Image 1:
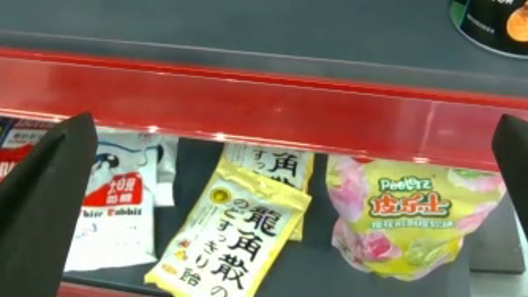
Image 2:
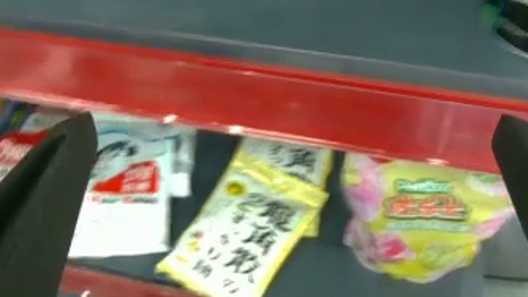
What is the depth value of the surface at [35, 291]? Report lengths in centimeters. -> That's 9.1 cm.
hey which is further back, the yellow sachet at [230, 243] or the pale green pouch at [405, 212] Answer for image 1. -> The yellow sachet sits farther back.
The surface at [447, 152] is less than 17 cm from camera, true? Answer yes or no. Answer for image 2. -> No.
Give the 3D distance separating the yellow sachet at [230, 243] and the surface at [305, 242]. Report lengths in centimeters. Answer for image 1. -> Roughly 10.2 cm in a straight line.
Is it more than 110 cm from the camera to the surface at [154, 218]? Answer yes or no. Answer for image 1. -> No.
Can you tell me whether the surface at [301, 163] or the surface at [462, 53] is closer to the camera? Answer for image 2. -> Closer: the surface at [462, 53]
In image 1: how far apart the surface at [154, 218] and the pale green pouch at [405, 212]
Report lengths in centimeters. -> Roughly 32.4 cm.
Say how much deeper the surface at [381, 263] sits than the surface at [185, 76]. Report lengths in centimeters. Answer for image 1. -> 37.3 cm, approximately.
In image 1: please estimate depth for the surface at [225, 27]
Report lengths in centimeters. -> I'd say 27.2 cm.
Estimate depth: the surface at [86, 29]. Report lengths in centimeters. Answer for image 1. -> Approximately 27.7 cm.
